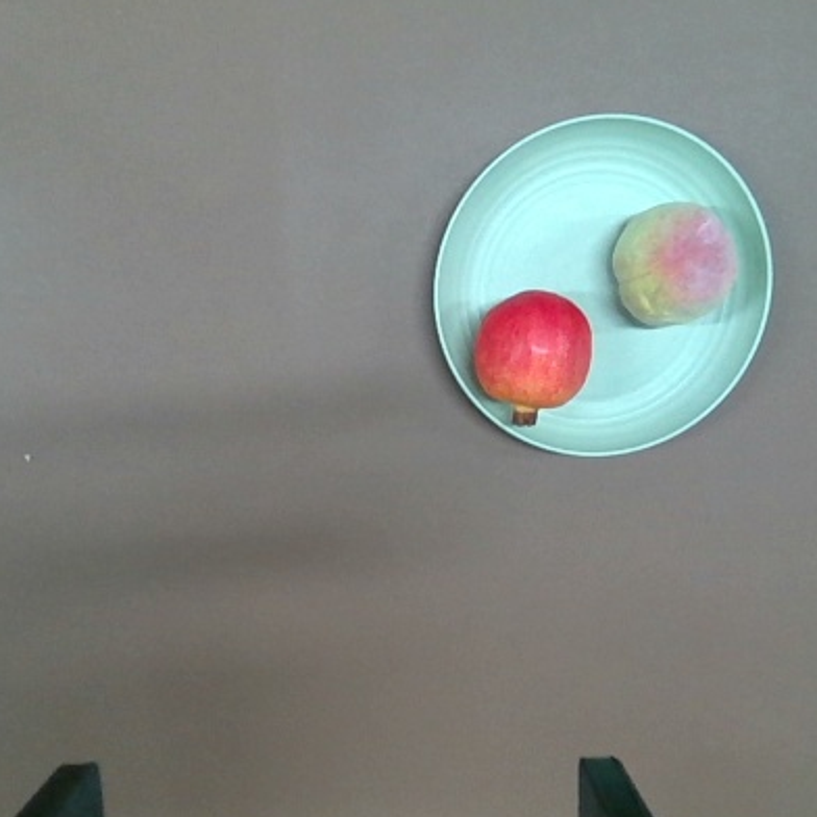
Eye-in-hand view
Estimate how far from the lens the red fruit at (536, 340) is. 50.2cm from the camera.
How broad is the plate at (540, 219)? That'd be about 22.5cm.
What gripper opening do I need for the red fruit at (536, 340)? Maybe 7.9cm.
From the camera, how far is the plate at (540, 219)? About 54.5cm from the camera.
